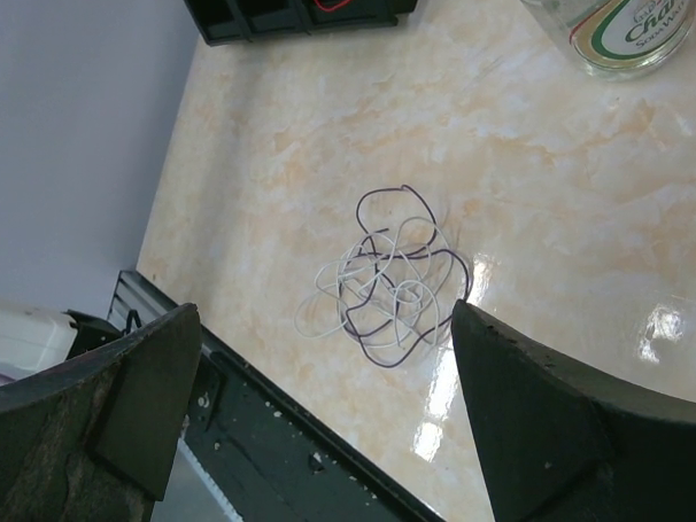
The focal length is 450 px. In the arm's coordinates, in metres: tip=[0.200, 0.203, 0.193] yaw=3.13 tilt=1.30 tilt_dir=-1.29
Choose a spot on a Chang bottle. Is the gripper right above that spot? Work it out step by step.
Chang bottle: pixel (618, 22)
Where the gripper would land: (542, 348)
Error right in the image ≈ 0.083 m
Error up in the image ≈ 0.139 m
Image right, in the arm's axes = (cos(yaw), sin(yaw)) = (cos(3.13), sin(3.13)) = (-1.000, 0.012)
Image up, in the arm's axes = (-sin(yaw), cos(yaw)) = (-0.012, -1.000)
Move = error right × image right + error up × image up = 0.083 × (-1.000, 0.012) + 0.139 × (-0.012, -1.000) = (-0.085, -0.138) m
New position = tip + move = (0.200, 0.203) + (-0.085, -0.138) = (0.115, 0.065) m
Distance to move = √((-0.085)² + (-0.138)²) = 0.162 m
Lined up (within 0.02 m)? 0.162 ≥ 0.02, so no
